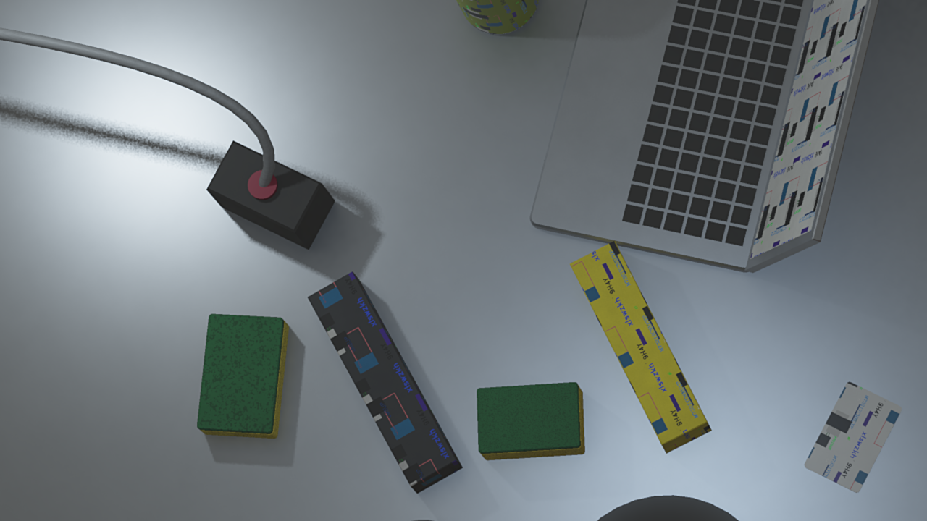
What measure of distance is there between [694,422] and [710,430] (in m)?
0.035

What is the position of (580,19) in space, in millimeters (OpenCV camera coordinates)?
(107, -220, 3396)

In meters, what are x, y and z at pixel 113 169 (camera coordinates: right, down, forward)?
(-0.323, -0.084, 3.434)

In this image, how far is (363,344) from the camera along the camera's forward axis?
331.7 centimetres

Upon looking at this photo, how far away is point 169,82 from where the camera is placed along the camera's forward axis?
344.6 centimetres

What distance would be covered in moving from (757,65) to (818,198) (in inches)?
9.57

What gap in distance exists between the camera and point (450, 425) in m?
3.323

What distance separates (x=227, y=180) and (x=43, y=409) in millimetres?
272

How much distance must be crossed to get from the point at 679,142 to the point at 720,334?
0.178m

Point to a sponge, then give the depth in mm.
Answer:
(530, 421), 3274 mm

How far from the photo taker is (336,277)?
337.4 centimetres

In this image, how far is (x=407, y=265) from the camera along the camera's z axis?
336.6 cm

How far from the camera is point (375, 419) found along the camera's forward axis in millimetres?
3298

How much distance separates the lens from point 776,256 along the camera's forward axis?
10.557 feet

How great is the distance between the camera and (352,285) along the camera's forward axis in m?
3.332

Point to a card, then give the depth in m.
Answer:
(852, 437), 3.261 m

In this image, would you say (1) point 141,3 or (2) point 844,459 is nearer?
(2) point 844,459
